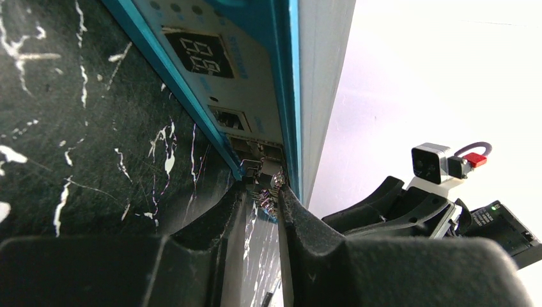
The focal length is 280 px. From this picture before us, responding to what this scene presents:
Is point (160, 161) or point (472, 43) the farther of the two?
point (472, 43)

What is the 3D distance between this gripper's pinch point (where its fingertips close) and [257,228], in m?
0.14

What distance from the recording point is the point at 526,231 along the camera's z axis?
0.961 feet

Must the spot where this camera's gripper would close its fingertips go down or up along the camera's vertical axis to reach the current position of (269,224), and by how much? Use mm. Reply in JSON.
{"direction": "down", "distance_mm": 71}

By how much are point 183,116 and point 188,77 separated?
21 mm

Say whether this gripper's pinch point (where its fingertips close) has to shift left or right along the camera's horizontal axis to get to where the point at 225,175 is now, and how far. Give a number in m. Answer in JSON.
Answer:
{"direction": "left", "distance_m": 0.021}

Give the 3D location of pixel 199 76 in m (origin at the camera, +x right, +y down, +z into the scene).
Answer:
(-0.020, -0.024, 0.081)

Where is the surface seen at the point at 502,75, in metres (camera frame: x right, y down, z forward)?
(0.584, -0.198, 0.672)

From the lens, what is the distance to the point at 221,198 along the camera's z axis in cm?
11.8

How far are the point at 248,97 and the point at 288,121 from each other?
15 mm

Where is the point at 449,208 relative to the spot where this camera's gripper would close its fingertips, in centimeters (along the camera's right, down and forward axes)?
(19.1, 3.6, 13.3)

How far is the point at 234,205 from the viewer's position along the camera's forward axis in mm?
119

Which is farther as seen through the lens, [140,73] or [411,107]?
[411,107]

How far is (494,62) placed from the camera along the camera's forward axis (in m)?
0.68

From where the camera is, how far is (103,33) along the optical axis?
0.06 meters

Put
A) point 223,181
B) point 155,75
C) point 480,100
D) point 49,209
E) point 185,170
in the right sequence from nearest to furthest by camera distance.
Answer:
point 49,209, point 155,75, point 185,170, point 223,181, point 480,100

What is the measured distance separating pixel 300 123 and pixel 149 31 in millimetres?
53

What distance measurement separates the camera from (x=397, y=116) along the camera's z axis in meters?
0.73

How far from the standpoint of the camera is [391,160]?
2.403ft

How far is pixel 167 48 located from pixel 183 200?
6.5 cm

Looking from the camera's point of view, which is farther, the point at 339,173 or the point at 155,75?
the point at 339,173

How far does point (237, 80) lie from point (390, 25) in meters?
0.81

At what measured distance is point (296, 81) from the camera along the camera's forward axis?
0.237ft

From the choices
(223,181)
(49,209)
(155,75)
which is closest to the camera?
(49,209)

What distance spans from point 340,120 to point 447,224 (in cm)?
49.8

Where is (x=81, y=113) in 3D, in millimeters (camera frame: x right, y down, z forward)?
(-41, -9, 61)

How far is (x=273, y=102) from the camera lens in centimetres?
8.3
